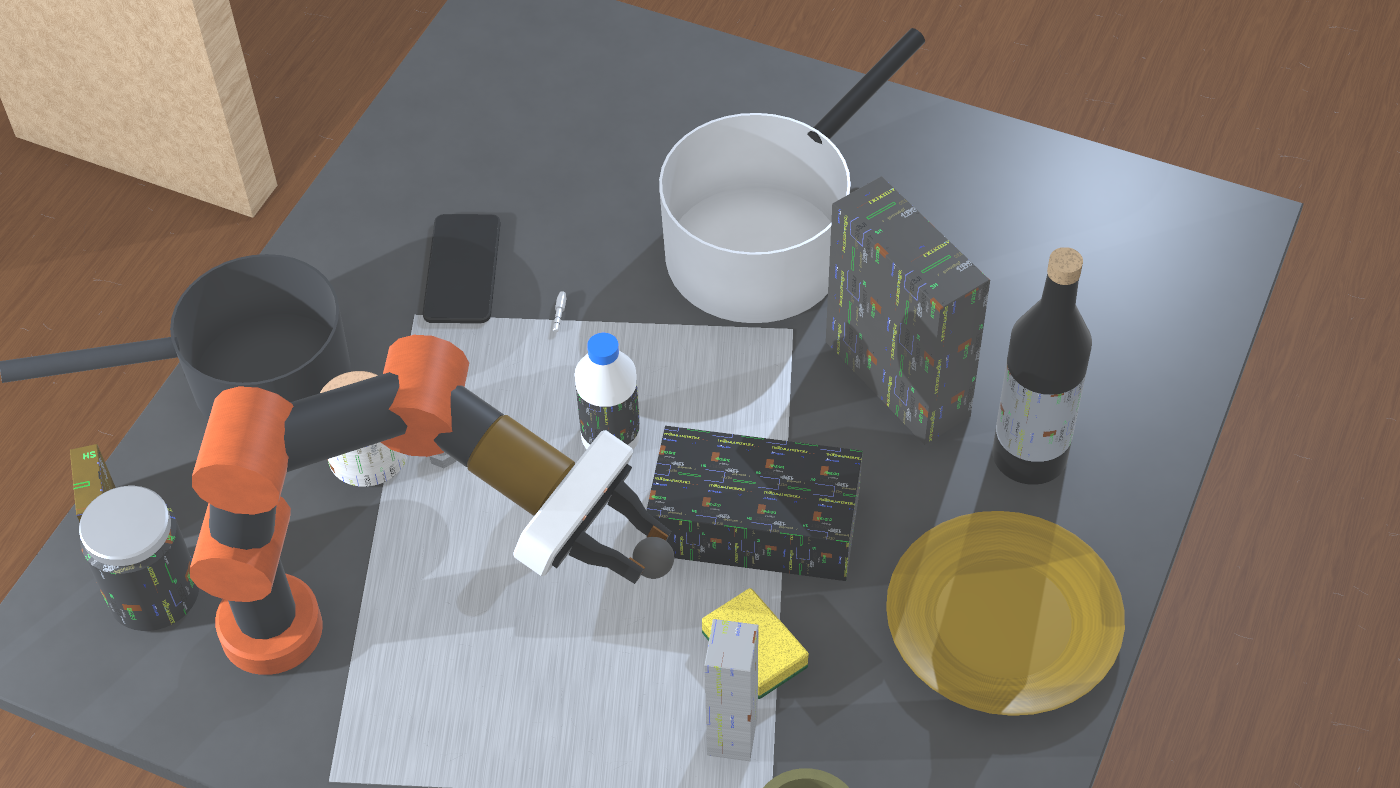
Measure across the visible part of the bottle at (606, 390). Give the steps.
Physical size ≈ 5.9 cm
Edge pixels: (576, 393), (636, 389)
Size in pixels = sqrt((636 - 576)^2 + (393 - 389)^2) = 60 px
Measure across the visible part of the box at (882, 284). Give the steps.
Physical size ≈ 20.8 cm
Edge pixels: (831, 231), (975, 381)
Size in pixels = sqrt((975 - 831)^2 + (381 - 231)^2) = 208 px
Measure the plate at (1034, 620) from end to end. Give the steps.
Physical size ≈ 22.4 cm
Edge pixels: (889, 584), (1121, 642)
Size in pixels = sqrt((1121 - 889)^2 + (642 - 584)^2) = 239 px
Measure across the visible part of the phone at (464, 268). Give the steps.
Physical size ≈ 7.1 cm
Edge pixels: (429, 265), (494, 272)
Size in pixels = sqrt((494 - 429)^2 + (272 - 265)^2) = 65 px
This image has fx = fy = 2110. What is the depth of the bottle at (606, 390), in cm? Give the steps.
Depth = focal length * physical size / size in pixels = 2110 * 5.9 / 60 = 207.5 cm
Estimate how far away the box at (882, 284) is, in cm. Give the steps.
Depth = focal length * physical size / size in pixels = 2110 * 20.8 / 208 = 211.0 cm
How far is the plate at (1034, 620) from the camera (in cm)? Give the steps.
Depth = focal length * physical size / size in pixels = 2110 * 22.4 / 239 = 197.8 cm
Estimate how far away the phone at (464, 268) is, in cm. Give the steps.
Depth = focal length * physical size / size in pixels = 2110 * 7.1 / 65 = 230.5 cm
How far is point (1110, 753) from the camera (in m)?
2.61
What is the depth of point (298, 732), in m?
1.96
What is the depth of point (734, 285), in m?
2.19
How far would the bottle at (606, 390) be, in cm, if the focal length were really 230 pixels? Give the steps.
Depth = focal length * physical size / size in pixels = 230 * 5.9 / 60 = 22.6 cm
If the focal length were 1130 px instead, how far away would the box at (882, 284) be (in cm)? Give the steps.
Depth = focal length * physical size / size in pixels = 1130 * 20.8 / 208 = 113.0 cm
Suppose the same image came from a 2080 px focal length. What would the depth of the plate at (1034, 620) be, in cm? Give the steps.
Depth = focal length * physical size / size in pixels = 2080 * 22.4 / 239 = 194.9 cm
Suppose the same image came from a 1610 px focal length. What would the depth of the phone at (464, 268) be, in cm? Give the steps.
Depth = focal length * physical size / size in pixels = 1610 * 7.1 / 65 = 175.9 cm
